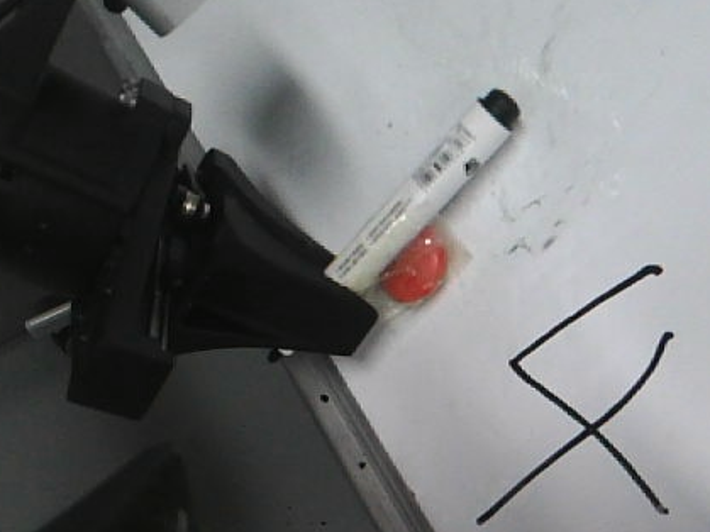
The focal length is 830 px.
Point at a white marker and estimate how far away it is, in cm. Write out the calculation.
Position in the image: (483, 129)
Edge pixels: (339, 283), (512, 99)
Apparent span = √((512 - 339)² + (283 - 99)²) = 253 px
Physical span ≈ 8.8 cm
Distance = focal length · physical span / apparent span = 830 · 8.8 / 253 = 28.9 cm
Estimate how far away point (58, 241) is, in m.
0.234
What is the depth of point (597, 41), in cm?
27.2
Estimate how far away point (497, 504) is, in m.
0.279
